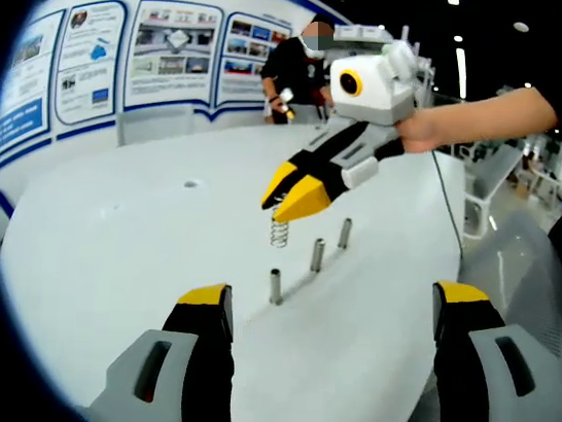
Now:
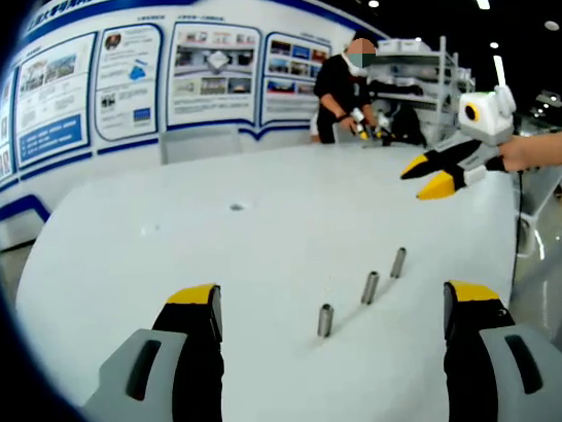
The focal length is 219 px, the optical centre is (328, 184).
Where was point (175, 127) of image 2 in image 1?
[132, 107]
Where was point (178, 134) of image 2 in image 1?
[135, 115]
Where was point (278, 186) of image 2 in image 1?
[230, 164]
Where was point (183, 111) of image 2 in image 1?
[140, 91]
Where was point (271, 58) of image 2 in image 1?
[230, 38]
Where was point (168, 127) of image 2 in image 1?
[125, 108]
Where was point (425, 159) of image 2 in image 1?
moved
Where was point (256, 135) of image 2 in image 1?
[211, 116]
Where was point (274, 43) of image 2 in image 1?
[235, 23]
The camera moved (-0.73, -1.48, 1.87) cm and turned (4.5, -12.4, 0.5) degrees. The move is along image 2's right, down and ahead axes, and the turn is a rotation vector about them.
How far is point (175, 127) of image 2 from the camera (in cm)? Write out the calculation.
Match in image 1: (132, 107)
Lens distortion: too large to triangulate
Depth by eye ≈ 161.8 cm
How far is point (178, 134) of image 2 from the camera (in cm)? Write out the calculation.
Match in image 1: (135, 115)
Lens distortion: too large to triangulate
Depth by eye ≈ 84.4 cm
